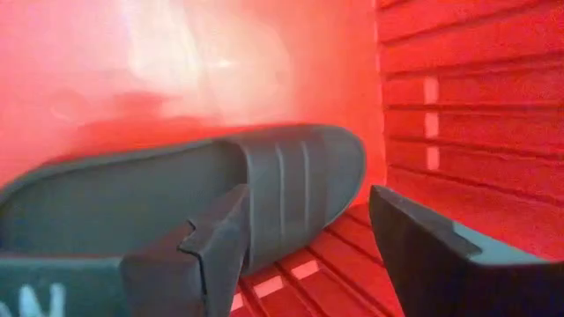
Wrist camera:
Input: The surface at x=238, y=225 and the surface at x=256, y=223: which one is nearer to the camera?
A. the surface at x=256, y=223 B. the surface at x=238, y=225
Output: B.
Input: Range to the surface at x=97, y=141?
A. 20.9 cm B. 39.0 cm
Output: A.
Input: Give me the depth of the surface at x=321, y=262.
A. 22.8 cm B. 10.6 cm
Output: A.
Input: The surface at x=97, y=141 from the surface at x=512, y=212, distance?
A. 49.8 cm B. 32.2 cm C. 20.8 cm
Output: B.
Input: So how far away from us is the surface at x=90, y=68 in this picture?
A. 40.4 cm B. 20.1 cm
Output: B.
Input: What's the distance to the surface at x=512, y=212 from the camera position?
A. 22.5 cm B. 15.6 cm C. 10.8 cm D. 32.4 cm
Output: A.
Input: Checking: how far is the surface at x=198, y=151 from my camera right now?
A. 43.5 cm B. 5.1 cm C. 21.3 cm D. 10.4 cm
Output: C.
